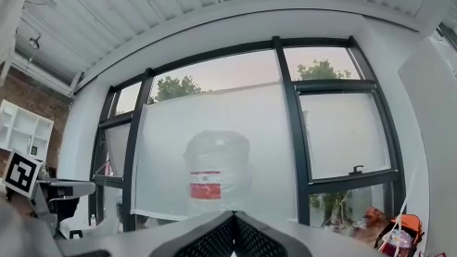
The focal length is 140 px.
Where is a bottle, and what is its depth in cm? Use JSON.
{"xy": [216, 168], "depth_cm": 50.0}
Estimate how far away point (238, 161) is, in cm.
52.4
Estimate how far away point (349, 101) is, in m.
1.045
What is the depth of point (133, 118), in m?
1.460
